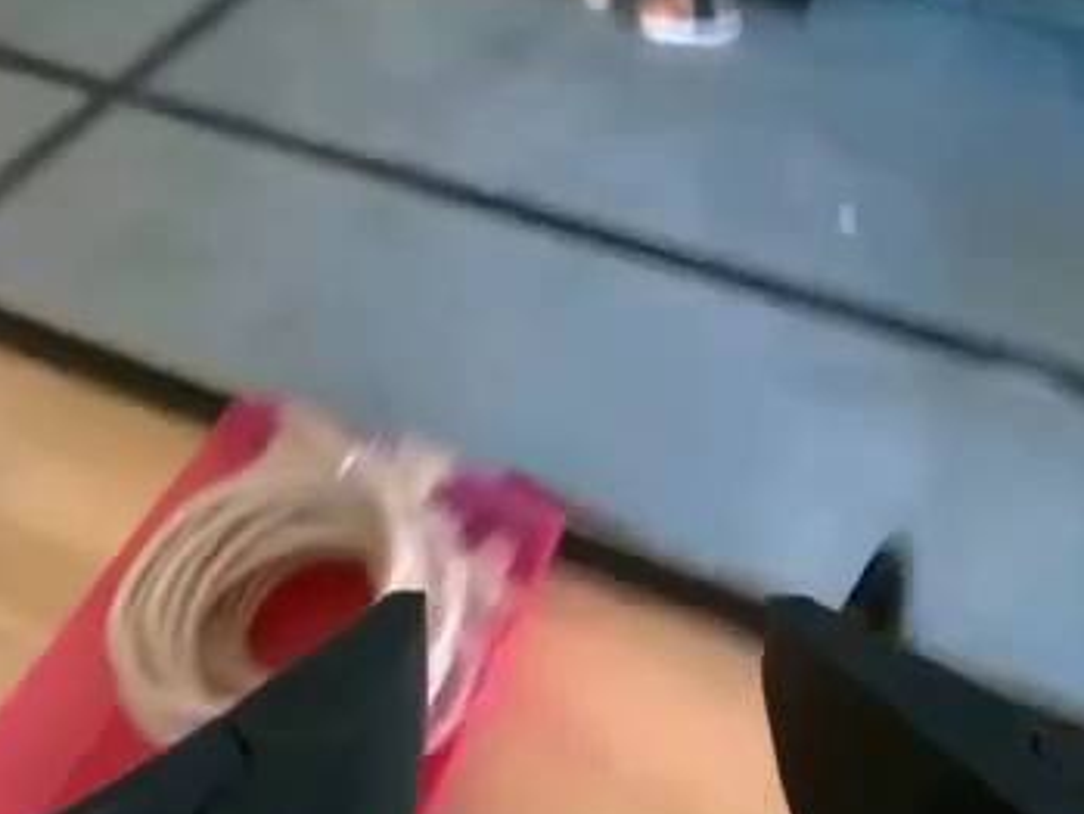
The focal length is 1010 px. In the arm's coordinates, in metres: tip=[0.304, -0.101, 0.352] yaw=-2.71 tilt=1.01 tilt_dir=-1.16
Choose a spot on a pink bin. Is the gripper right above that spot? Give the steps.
Pink bin: at (299, 610)
Spot straight below the gripper: below the image
Error right in the image ≈ -0.110 m
Error up in the image ≈ 0.201 m
Image right, in the arm's axes = (cos(yaw), sin(yaw)) = (cos(-2.71), sin(-2.71)) = (-0.908, -0.418)
Image up, in the arm's axes = (-sin(yaw), cos(yaw)) = (0.418, -0.908)
Move = error right × image right + error up × image up = -0.110 × (-0.908, -0.418) + 0.201 × (0.418, -0.908) = (0.184, -0.137) m
Goal = tip + move = (0.304, -0.101) + (0.184, -0.137) = (0.488, -0.238) m
Length of the move = √(0.184² + (-0.137)²) = 0.229 m
Lined up (within 0.02 m)? 0.229 ≥ 0.02, so no
